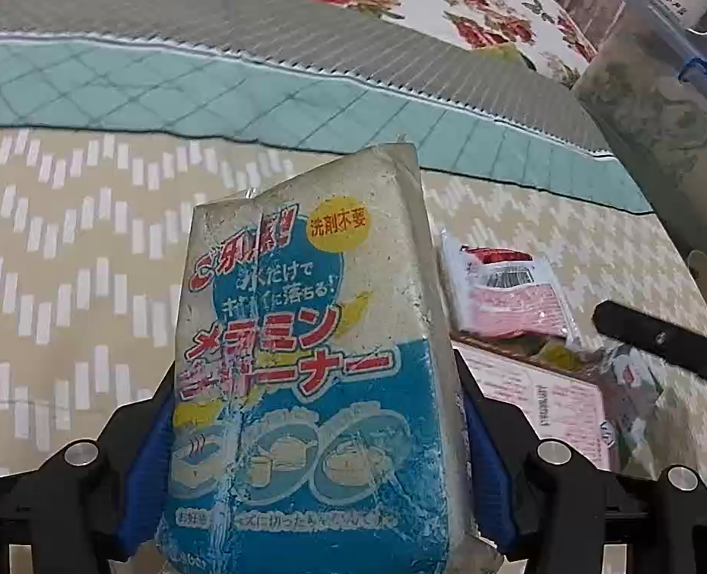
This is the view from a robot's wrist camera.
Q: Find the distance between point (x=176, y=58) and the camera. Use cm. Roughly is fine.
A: 24
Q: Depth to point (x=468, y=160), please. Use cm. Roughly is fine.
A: 31
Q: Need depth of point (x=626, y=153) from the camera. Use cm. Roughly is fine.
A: 63
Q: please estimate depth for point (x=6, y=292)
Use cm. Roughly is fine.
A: 13
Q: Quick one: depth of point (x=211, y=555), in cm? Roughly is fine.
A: 8
